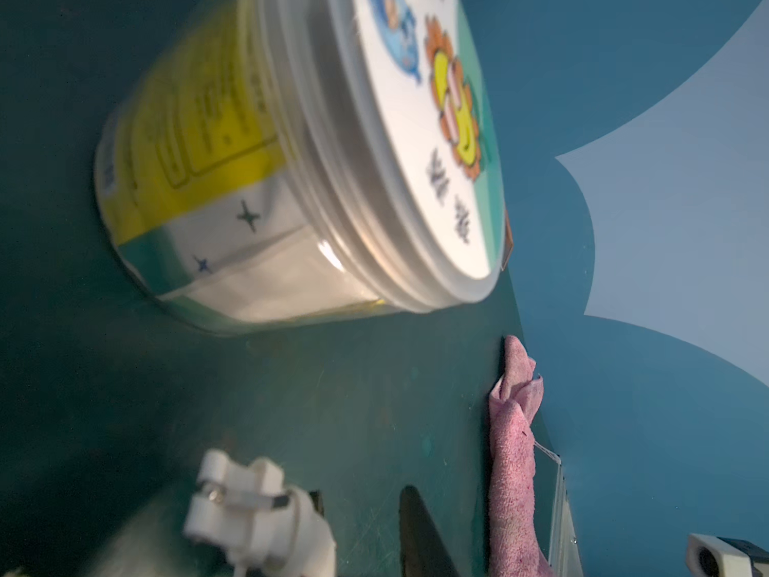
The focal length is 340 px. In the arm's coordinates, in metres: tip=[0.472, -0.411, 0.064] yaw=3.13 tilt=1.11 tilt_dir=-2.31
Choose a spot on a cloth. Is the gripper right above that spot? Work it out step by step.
Cloth: pixel (518, 383)
Spot straight below the gripper: (252, 473)
Gap right in the picture ≈ 0.344 m
Gap up in the picture ≈ 0.038 m
Picture right, in the arm's axes = (cos(yaw), sin(yaw)) = (cos(3.13), sin(3.13)) = (-1.000, 0.012)
Picture up, in the arm's axes = (-sin(yaw), cos(yaw)) = (-0.012, -1.000)
Move = gap right × picture right + gap up × picture up = 0.344 × (-1.000, 0.012) + 0.038 × (-0.012, -1.000) = (-0.344, -0.034) m
Goal = tip + move = (0.472, -0.411) + (-0.344, -0.034) = (0.128, -0.445) m
Length of the move = √((-0.344)² + (-0.034)²) = 0.346 m
Lined up (within 0.02 m)? 0.346 ≥ 0.02, so no
